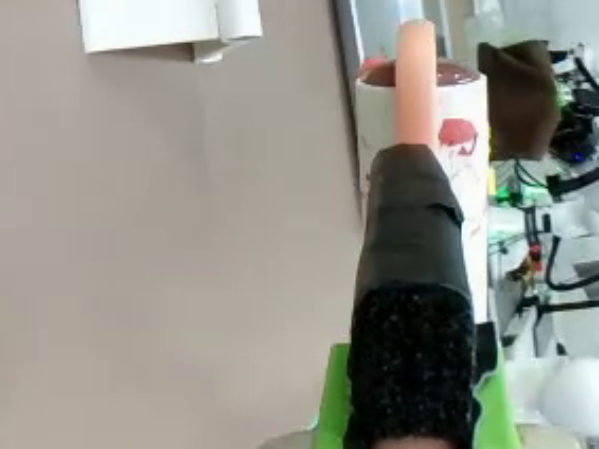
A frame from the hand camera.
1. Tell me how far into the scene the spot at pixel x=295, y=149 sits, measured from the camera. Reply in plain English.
The spot at pixel x=295, y=149 sits 0.716 m from the camera.
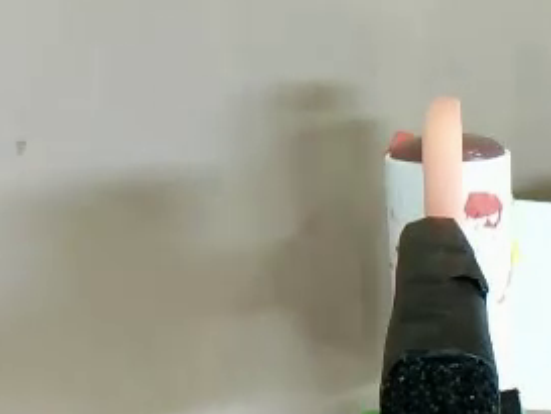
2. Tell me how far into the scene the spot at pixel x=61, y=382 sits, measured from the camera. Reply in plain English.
The spot at pixel x=61, y=382 sits 0.232 m from the camera.
